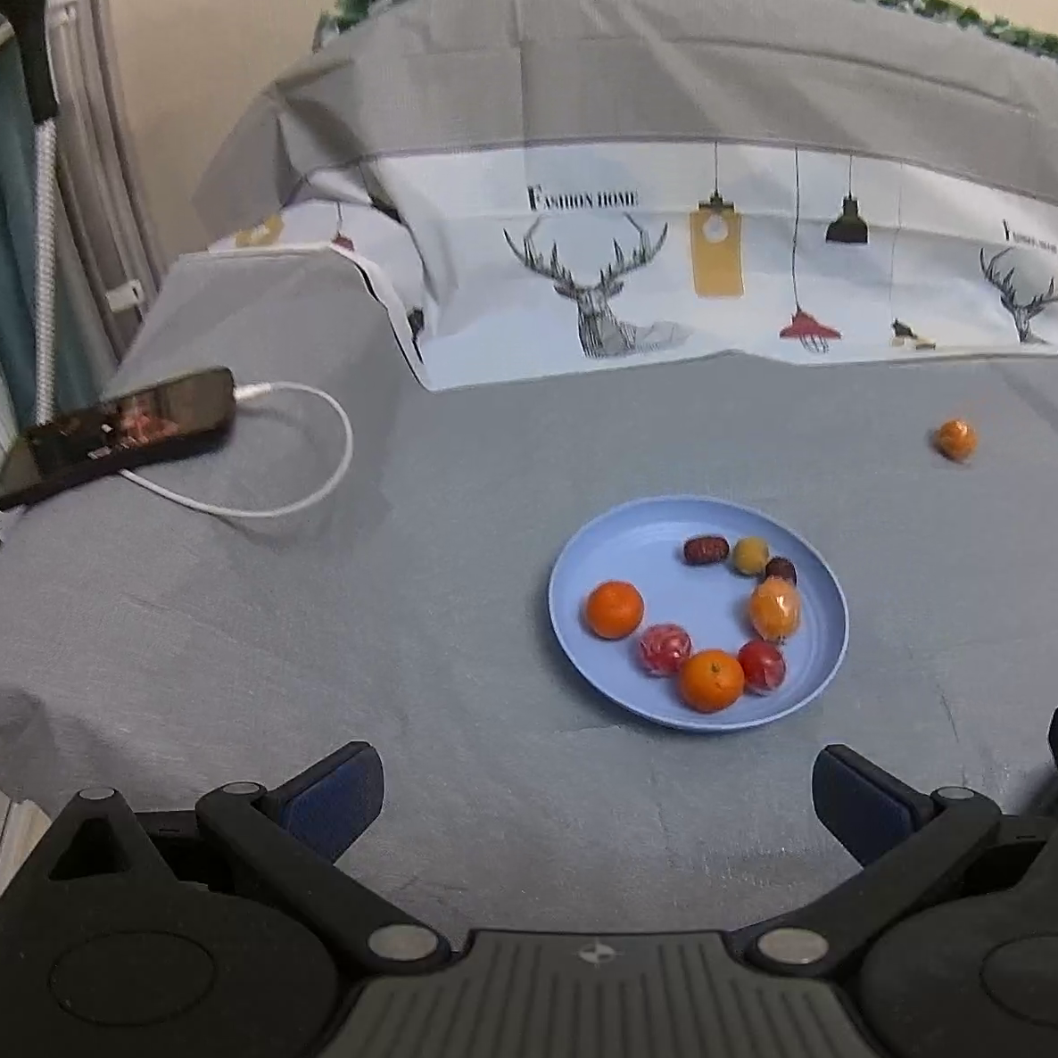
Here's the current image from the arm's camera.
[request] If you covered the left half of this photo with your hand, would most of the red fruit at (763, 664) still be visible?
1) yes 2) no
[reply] 1
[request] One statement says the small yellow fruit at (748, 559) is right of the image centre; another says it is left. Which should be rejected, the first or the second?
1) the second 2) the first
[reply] 1
